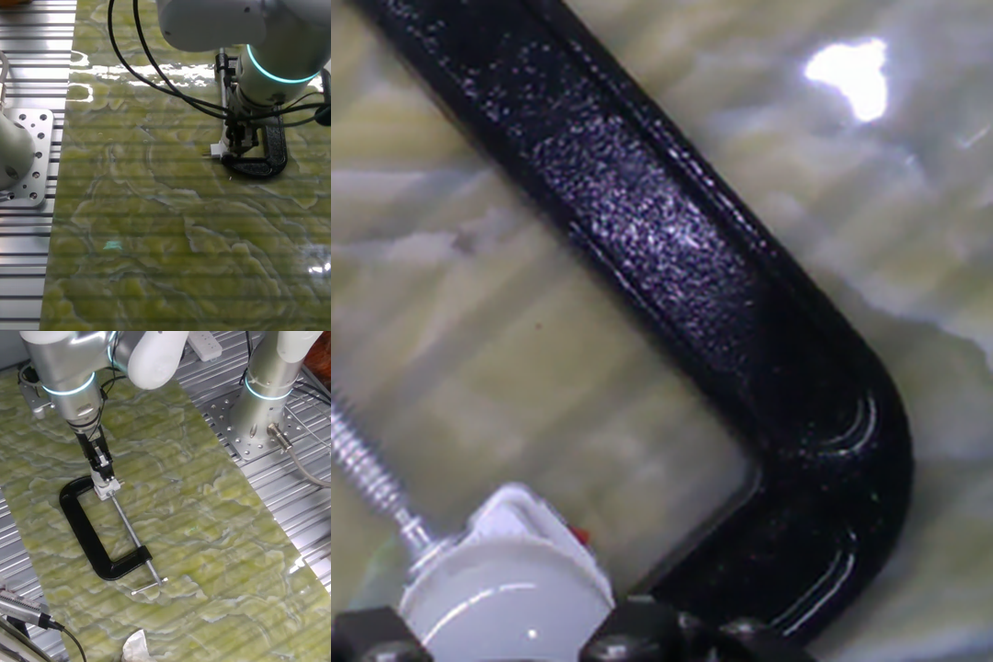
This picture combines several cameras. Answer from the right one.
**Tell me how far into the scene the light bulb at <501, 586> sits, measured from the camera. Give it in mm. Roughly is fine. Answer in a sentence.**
The camera is 219mm from the light bulb at <501, 586>.

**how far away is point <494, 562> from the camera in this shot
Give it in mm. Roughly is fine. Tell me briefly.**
Depth: 226mm.

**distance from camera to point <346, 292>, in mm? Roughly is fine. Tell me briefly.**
340mm or so.

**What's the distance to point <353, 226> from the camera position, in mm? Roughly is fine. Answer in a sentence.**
It's 340mm away.

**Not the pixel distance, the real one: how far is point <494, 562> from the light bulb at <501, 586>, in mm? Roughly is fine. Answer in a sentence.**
My estimate is 8mm.

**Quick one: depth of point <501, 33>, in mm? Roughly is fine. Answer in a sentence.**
It's 332mm away.

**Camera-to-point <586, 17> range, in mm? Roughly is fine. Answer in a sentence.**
I'd estimate 347mm.

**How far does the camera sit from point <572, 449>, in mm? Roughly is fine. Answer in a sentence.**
Its depth is about 344mm.

